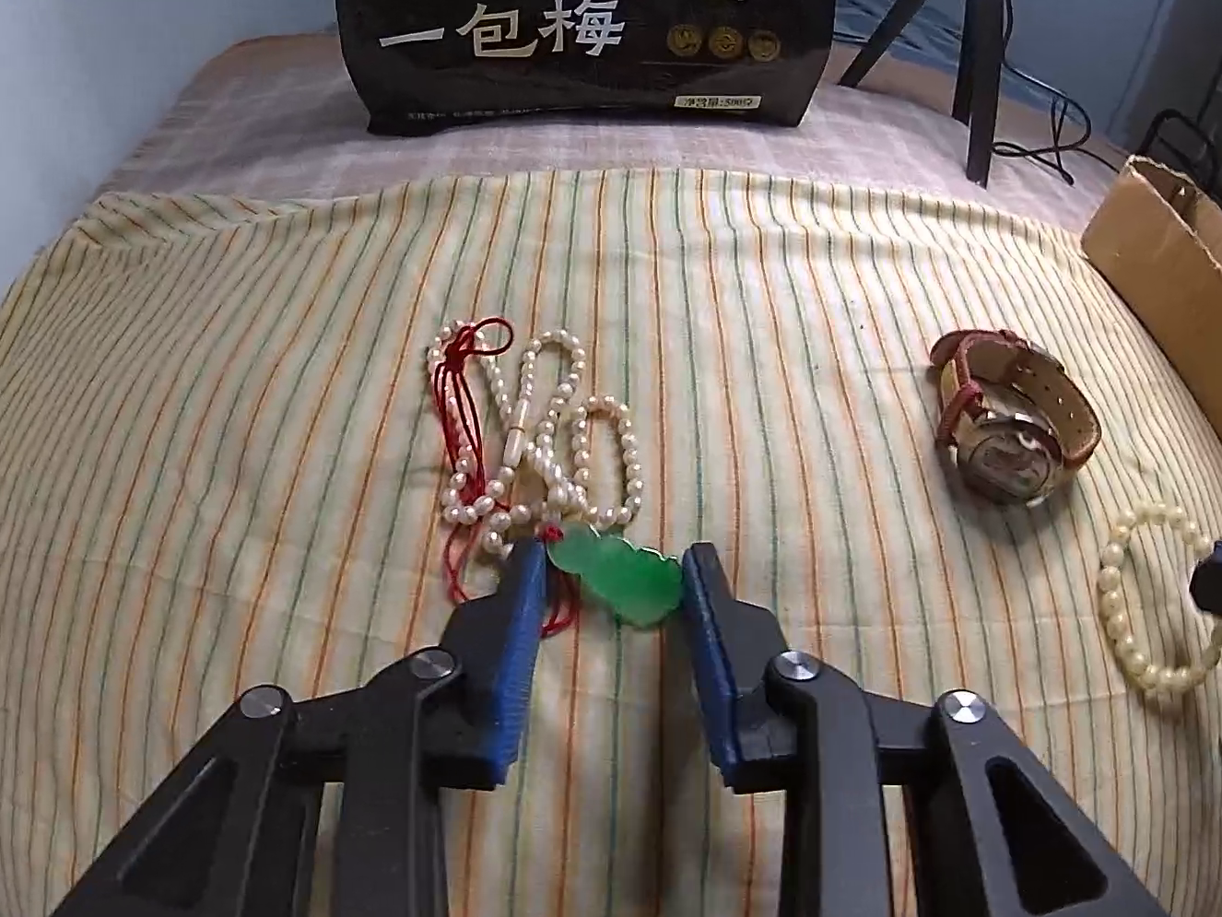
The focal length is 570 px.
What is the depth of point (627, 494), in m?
0.13
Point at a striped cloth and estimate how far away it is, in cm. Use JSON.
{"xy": [239, 570], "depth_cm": 11.1}
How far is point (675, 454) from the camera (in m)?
0.14
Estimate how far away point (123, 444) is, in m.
0.13
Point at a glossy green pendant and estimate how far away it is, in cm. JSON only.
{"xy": [621, 575], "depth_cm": 11.7}
